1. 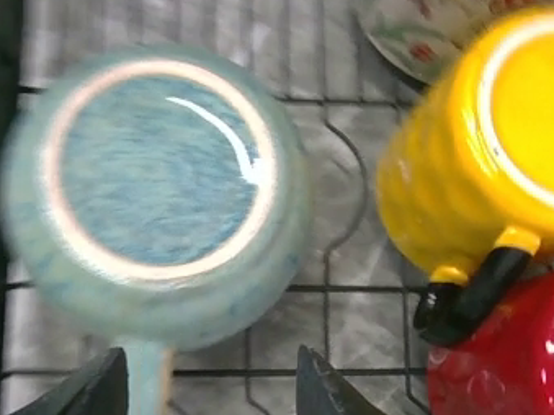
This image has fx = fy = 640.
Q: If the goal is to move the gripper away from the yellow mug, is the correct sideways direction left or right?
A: left
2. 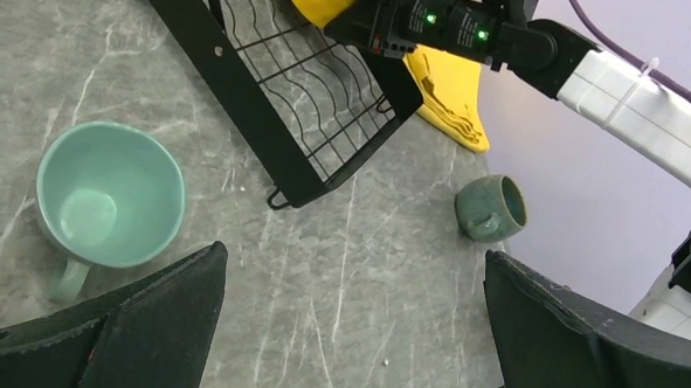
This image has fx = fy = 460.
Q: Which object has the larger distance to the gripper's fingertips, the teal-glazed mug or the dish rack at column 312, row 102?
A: the dish rack
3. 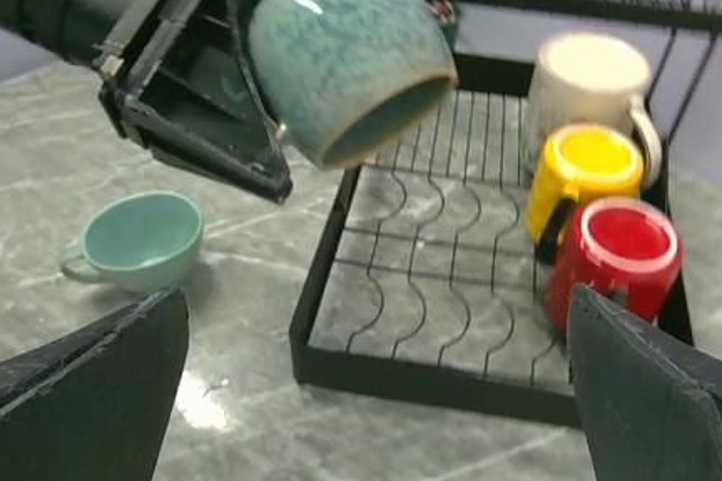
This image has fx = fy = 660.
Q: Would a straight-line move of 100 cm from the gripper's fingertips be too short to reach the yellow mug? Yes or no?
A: no
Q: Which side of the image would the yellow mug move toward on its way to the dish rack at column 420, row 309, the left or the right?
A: left
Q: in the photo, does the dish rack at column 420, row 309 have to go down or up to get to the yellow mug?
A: up
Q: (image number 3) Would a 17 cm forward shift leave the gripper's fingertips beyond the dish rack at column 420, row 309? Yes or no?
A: no
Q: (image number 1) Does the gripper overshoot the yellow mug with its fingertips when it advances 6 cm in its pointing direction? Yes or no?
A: no
